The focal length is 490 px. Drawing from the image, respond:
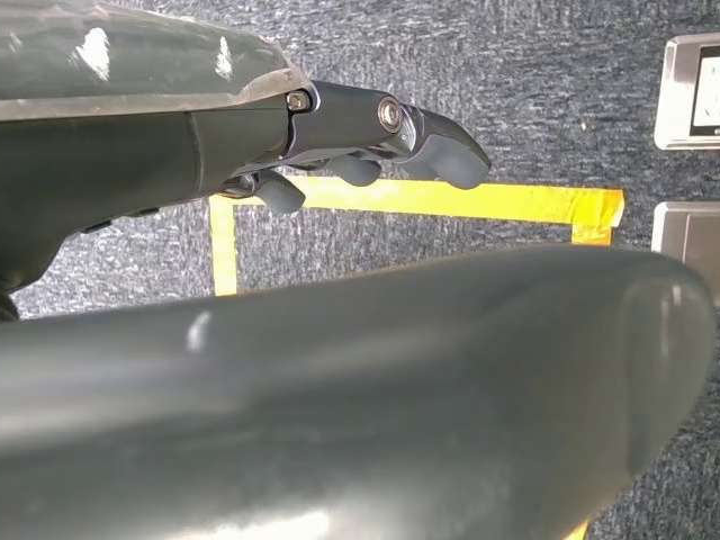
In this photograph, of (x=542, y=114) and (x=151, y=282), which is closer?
(x=542, y=114)

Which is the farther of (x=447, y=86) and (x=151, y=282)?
(x=151, y=282)

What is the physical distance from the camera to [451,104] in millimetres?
577

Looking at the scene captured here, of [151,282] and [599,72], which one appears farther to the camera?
[151,282]

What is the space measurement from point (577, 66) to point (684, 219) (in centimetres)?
19.8

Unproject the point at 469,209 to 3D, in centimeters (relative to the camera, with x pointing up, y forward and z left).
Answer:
(7.2, 59.1, -13.2)

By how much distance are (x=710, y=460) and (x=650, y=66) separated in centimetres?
45.4

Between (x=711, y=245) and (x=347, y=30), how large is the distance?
1.565 ft

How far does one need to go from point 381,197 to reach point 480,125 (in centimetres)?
14.7

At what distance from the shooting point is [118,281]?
837mm

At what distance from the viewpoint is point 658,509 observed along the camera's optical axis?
2.000 feet

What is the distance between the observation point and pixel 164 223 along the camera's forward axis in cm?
75.9

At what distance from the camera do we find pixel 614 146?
0.53 m

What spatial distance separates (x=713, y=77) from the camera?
0.48 meters

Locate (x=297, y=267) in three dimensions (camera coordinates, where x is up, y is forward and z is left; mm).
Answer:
(4, 703, 90)

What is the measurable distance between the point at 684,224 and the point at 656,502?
35.3 cm

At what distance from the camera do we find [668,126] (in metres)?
0.51

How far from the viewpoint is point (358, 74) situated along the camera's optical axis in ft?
1.99

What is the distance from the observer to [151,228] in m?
0.77

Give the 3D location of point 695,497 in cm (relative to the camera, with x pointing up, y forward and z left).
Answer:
(-27.7, 59.0, -40.8)

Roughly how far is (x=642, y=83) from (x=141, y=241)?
2.374ft
